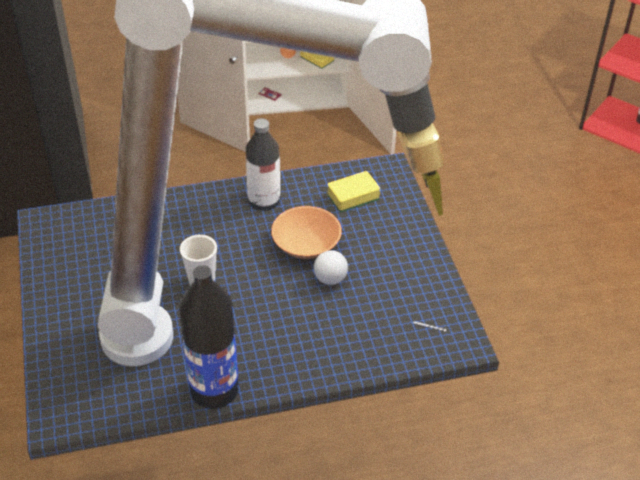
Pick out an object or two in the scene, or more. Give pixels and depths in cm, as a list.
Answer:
- bottle (263,168): 207.6 cm
- ball (330,267): 196.8 cm

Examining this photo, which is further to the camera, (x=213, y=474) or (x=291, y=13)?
(x=213, y=474)

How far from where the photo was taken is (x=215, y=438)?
287.1cm

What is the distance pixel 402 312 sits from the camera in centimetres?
196.6

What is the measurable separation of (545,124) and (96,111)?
68.14 inches

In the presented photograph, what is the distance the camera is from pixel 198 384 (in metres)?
1.76

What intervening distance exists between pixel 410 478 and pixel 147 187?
1505 millimetres

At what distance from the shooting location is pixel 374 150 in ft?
12.35

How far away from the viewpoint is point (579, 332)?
10.367ft

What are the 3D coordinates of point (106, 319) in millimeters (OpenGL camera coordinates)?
(-377, -140, -1787)

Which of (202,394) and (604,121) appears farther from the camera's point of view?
(604,121)

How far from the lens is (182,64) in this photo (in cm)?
364.5

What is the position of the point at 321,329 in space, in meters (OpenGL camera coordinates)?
(0.003, -0.171, -1.933)

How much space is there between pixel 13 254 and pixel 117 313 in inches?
68.04

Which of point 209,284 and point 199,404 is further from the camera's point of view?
point 199,404

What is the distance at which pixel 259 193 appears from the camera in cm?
212.6

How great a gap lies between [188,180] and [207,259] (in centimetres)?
175.1

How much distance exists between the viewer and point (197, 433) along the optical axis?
2.88 m
